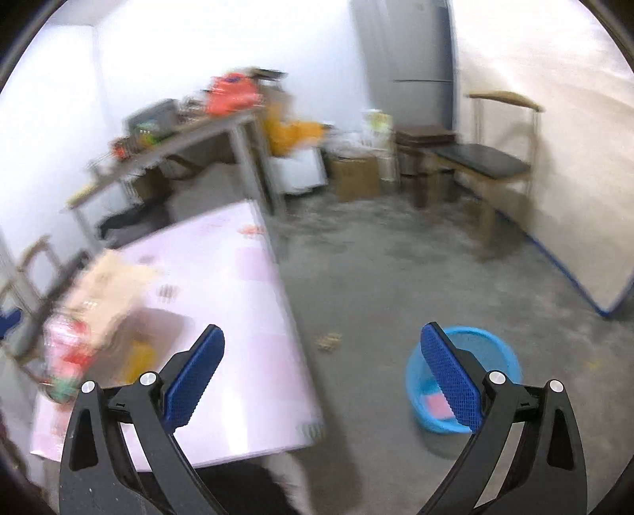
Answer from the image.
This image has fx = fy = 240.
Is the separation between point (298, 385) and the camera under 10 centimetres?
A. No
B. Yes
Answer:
A. No
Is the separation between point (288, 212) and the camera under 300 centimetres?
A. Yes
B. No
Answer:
A. Yes
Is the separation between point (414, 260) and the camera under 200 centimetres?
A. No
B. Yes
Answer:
B. Yes
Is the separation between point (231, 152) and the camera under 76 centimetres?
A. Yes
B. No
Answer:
B. No
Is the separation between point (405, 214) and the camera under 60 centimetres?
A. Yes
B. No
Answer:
B. No
